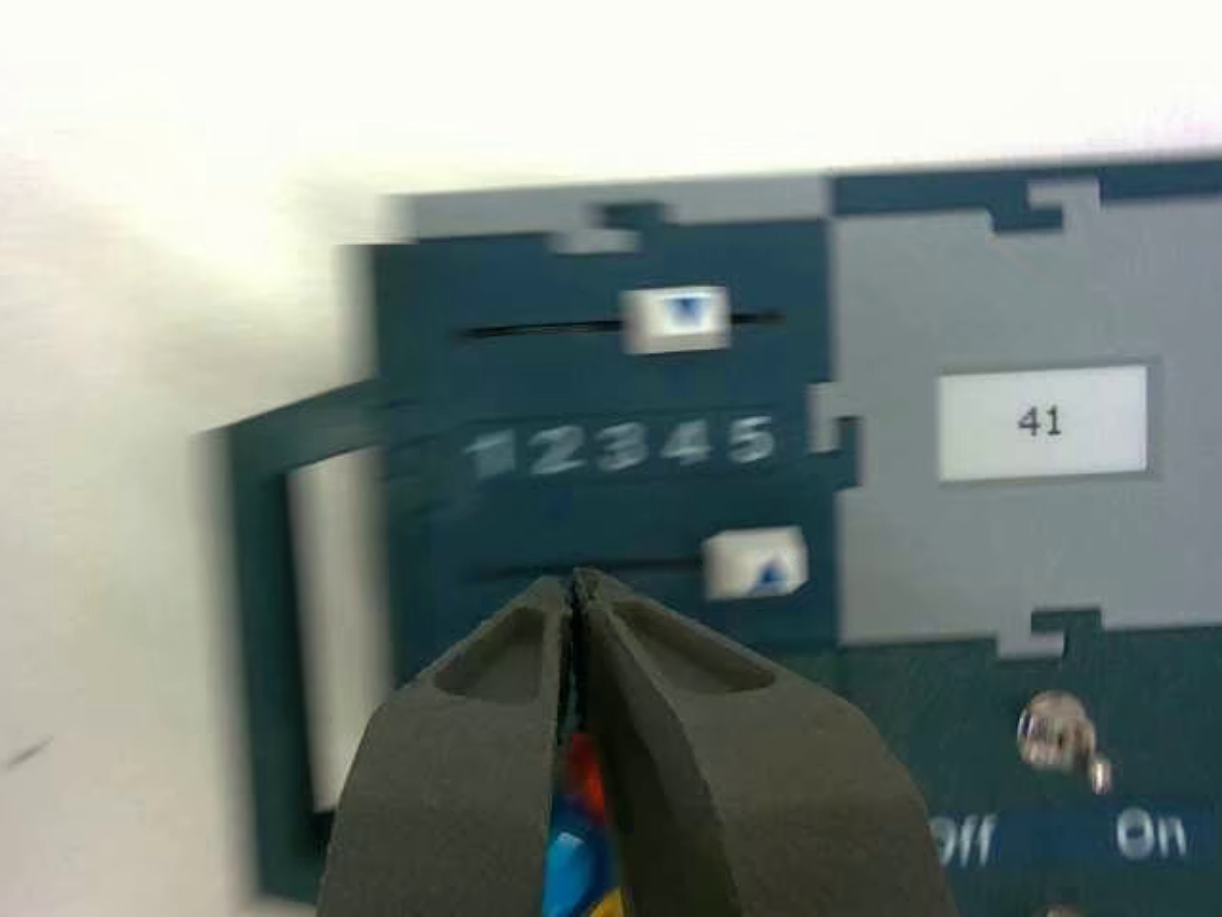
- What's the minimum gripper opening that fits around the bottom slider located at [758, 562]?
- 1.7 cm.
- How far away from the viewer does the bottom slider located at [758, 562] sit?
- 19.0 cm.
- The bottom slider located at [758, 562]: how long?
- 2.6 cm.
